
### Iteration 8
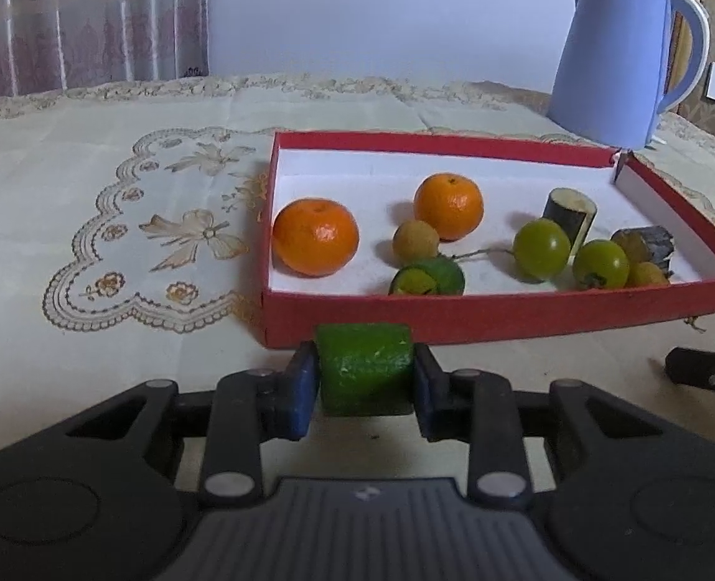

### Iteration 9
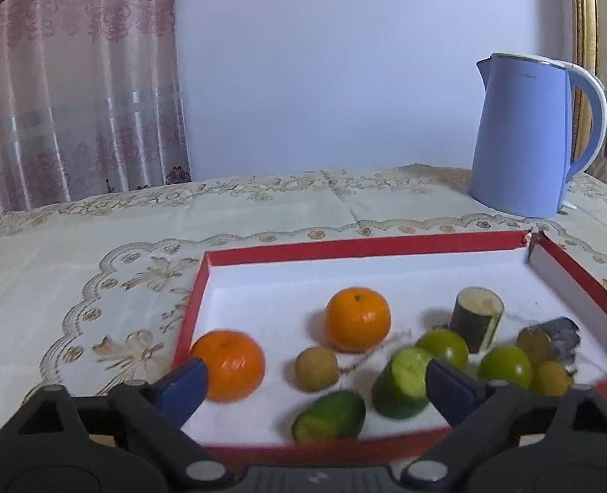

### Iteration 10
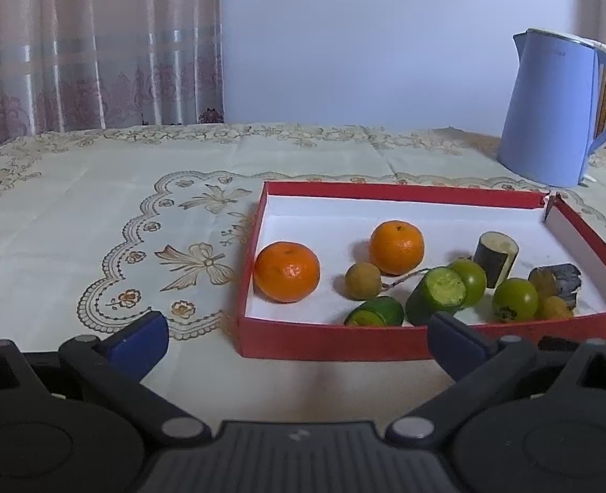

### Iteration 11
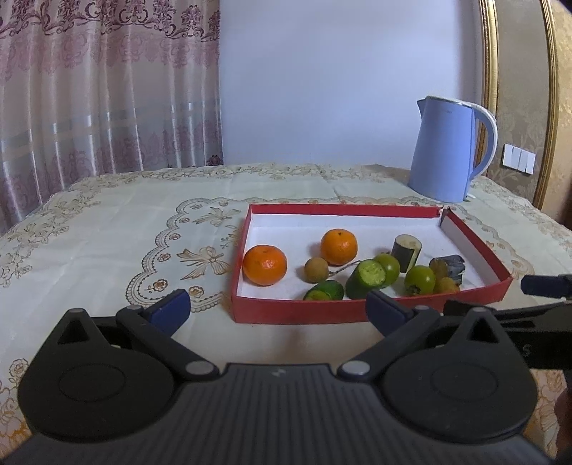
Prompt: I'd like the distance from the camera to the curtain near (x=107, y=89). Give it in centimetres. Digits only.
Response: 73.0

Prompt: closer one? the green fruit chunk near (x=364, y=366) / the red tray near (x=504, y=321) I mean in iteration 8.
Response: green fruit chunk

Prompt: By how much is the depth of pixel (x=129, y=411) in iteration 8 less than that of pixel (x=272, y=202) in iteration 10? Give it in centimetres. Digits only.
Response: 28.4

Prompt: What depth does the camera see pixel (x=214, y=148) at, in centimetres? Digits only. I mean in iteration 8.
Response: 38.0

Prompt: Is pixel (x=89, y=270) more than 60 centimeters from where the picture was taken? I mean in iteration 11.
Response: No.

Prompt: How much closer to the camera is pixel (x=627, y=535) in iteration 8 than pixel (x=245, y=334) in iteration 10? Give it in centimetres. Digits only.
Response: 17.1

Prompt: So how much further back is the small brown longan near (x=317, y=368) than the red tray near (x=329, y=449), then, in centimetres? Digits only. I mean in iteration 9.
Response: 5.7

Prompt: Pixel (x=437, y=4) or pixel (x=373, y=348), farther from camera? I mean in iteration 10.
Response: pixel (x=437, y=4)

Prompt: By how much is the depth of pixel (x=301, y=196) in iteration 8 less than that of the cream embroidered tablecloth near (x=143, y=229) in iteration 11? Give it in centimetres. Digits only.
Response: 5.6

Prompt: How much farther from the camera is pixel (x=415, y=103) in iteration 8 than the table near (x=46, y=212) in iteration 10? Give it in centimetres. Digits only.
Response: 16.4

